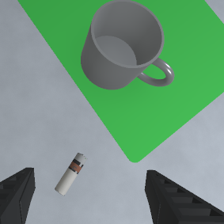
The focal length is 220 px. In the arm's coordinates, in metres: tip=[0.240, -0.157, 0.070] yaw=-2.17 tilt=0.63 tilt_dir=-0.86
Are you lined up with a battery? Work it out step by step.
Battery: at (70, 174)
Where the gripper would land, going straight down: (72, 169)
Error right in the image ~ -0.001 m
Error up in the image ~ -0.006 m
Image right, in the arm's axes = (cos(yaw), sin(yaw)) = (cos(-2.17), sin(-2.17)) = (-0.564, -0.826)
Image up, in the arm's axes = (-sin(yaw), cos(yaw)) = (0.826, -0.564)
Move = error right * image right + error up * image up = -0.001 * (-0.564, -0.826) + (-0.006) * (0.826, -0.564) = (-0.004, 0.004) m
New position = tip + move = (0.240, -0.157) + (-0.004, 0.004) = (0.236, -0.153) m
Length of the move = sqrt((-0.004)**2 + 0.004**2) = 0.006 m
Lined up (within 0.02 m)? 0.006 < 0.02, so yes
